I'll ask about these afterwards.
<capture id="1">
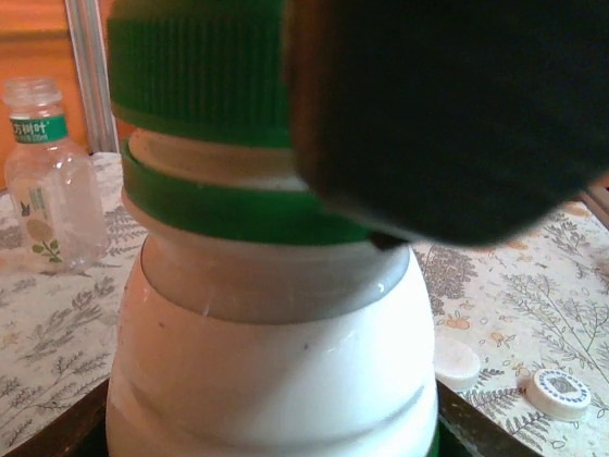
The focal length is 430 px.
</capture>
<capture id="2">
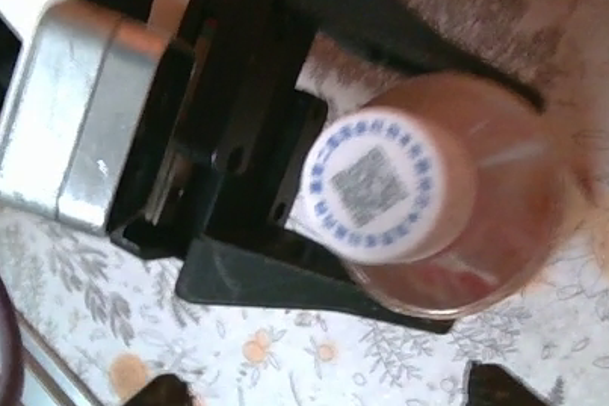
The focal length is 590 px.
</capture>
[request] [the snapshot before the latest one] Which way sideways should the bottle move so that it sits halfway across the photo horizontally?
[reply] right
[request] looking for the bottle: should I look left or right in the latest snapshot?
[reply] right
